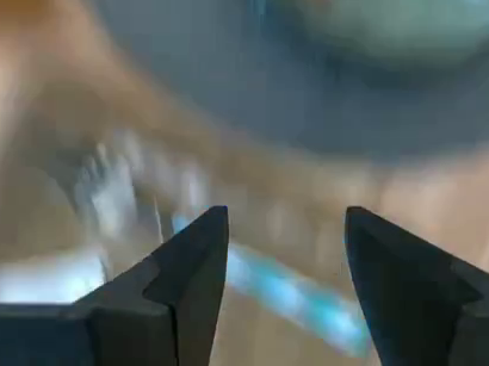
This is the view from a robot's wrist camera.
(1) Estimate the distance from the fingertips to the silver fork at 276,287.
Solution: 12.3 cm
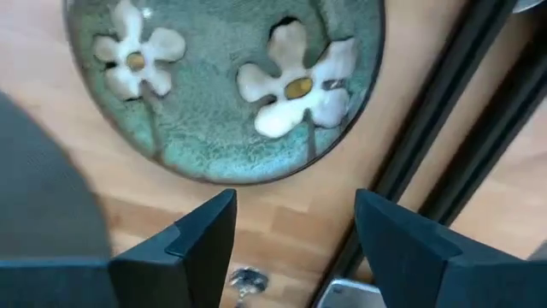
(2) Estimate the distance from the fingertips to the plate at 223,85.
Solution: 14.0 cm
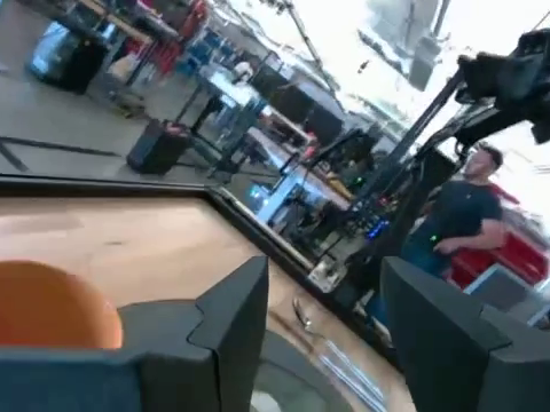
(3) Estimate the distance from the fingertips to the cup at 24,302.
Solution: 17.8 cm
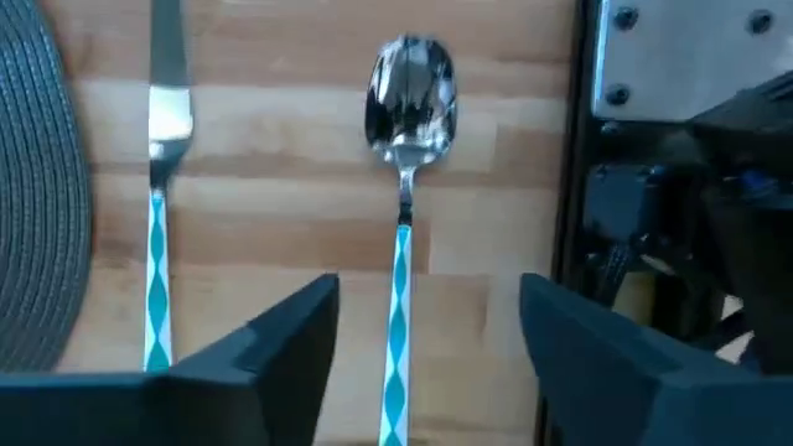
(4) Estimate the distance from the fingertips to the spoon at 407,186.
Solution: 8.9 cm
